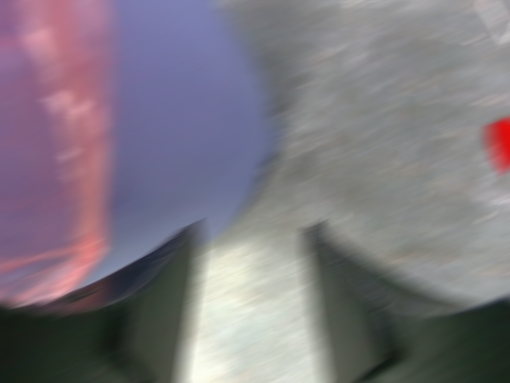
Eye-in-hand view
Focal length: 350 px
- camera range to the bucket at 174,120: 14.6 centimeters
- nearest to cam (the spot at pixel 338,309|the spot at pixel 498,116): the spot at pixel 338,309
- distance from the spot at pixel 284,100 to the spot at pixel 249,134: 7.5 centimeters
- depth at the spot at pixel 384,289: 7.8 centimeters
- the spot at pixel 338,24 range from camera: 26.3 centimeters
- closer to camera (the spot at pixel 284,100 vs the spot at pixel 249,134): the spot at pixel 249,134
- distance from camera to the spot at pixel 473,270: 22.3 centimeters
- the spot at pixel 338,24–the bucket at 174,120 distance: 18.2 centimeters
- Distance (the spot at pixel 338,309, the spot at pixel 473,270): 17.7 centimeters
